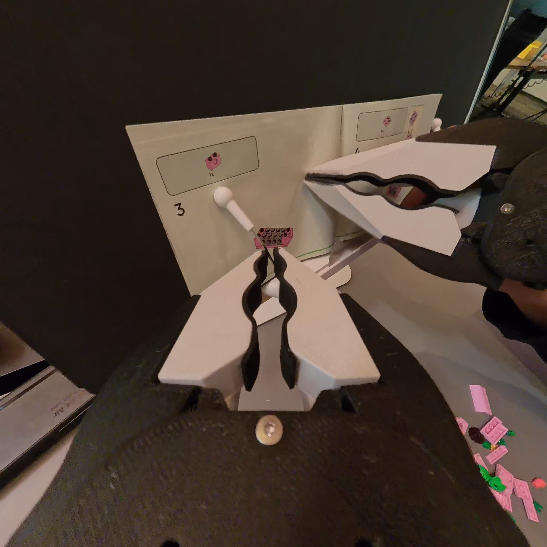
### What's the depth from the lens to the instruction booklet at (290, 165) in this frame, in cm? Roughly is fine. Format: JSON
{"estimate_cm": 14}

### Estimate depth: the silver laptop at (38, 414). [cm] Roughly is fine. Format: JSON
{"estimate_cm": 20}

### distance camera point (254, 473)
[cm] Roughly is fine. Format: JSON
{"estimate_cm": 4}

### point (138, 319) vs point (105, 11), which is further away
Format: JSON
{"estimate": "point (138, 319)"}

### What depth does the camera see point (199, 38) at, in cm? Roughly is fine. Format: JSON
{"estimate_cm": 9}

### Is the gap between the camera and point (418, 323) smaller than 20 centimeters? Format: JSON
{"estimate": false}

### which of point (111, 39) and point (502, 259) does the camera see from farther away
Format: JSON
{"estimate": "point (502, 259)"}

